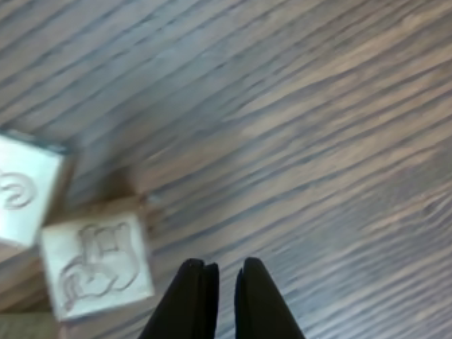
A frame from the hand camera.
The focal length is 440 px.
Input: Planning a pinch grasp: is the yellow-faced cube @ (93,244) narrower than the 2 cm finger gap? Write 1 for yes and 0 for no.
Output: 0
